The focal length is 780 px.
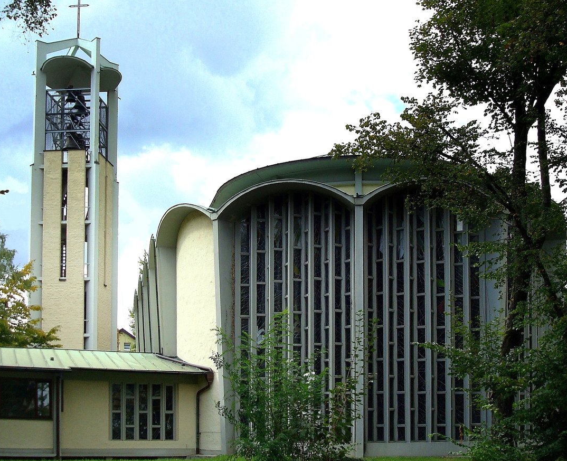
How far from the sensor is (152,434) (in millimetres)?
22825

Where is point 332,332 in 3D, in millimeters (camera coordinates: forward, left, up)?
(22304, -1417, -2925)

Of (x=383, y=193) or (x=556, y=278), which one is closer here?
(x=556, y=278)

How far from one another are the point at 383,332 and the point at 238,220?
18.5 ft

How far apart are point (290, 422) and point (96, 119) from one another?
2887cm

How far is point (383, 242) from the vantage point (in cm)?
2276

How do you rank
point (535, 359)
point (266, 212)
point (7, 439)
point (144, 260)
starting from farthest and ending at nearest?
point (144, 260) > point (266, 212) > point (7, 439) > point (535, 359)

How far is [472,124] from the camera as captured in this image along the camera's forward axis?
1662 cm

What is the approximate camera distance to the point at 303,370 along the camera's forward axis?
47.0ft

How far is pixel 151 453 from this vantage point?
2261cm

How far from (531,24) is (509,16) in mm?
1666

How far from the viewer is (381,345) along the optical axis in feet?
73.0

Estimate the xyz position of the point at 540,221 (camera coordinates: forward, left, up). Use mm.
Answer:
(15099, -4996, 175)

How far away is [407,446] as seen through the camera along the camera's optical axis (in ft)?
70.8

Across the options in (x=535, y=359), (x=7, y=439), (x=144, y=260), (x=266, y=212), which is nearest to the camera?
(x=535, y=359)

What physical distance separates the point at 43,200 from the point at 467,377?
24933 millimetres

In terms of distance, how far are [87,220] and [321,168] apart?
1942 centimetres

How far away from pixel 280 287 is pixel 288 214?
2186mm

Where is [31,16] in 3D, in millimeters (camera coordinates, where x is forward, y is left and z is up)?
(12629, 4100, 3477)

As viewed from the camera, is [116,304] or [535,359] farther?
[116,304]

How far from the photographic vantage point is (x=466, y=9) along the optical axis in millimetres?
16336

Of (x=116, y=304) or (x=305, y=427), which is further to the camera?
(x=116, y=304)

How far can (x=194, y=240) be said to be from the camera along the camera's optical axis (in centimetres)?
2571
